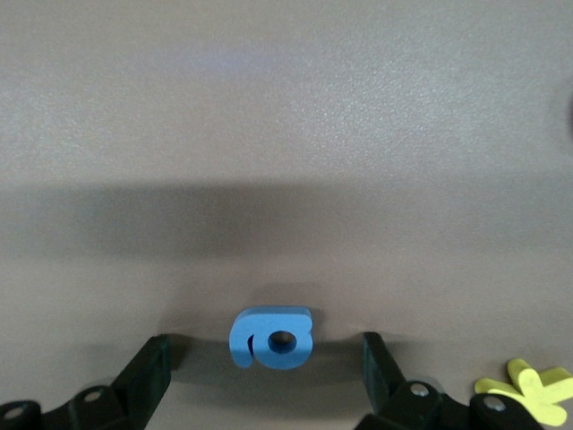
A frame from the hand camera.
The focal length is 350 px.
Prompt: Trimming a strip off just one side edge, which side, left or right, would you crop to cut out the blue letter at (271, 339) but keep the yellow letter at (528, 389)?
Response: Left

Prompt: If a caption for this image read 'the blue letter at (271, 339) is on the right, the yellow letter at (528, 389) is on the left', would the caption contain an error?
Response: Yes

